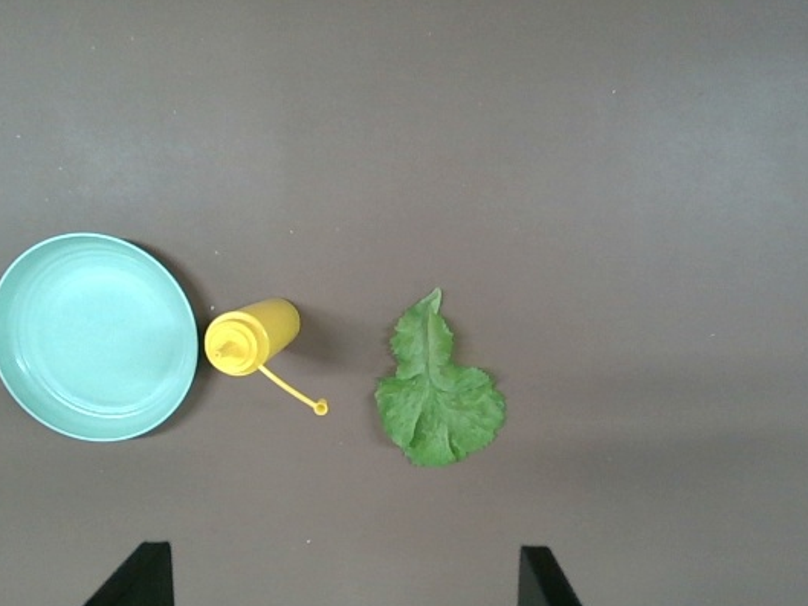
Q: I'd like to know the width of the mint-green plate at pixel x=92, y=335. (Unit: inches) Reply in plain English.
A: Side to side, the width of the mint-green plate at pixel x=92, y=335 is about 7.8 in.
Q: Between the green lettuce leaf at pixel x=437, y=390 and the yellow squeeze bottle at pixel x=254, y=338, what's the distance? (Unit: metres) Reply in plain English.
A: The Euclidean distance from the green lettuce leaf at pixel x=437, y=390 to the yellow squeeze bottle at pixel x=254, y=338 measures 0.204 m.
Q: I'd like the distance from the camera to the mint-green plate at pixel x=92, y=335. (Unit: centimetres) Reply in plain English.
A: From the lens, the mint-green plate at pixel x=92, y=335 is about 56.6 cm away.
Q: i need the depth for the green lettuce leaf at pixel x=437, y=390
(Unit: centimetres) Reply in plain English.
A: Relative to the camera, the green lettuce leaf at pixel x=437, y=390 sits at a depth of 55.9 cm.
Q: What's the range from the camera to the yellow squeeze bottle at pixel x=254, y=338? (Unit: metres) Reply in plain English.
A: In this image, the depth of the yellow squeeze bottle at pixel x=254, y=338 is roughly 0.419 m.
